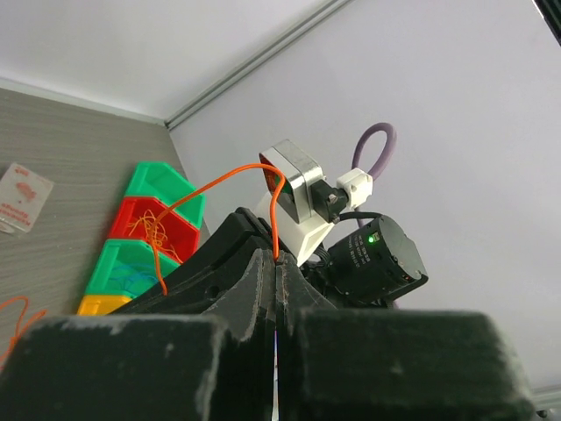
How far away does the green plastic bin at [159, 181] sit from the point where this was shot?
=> 856 millimetres.
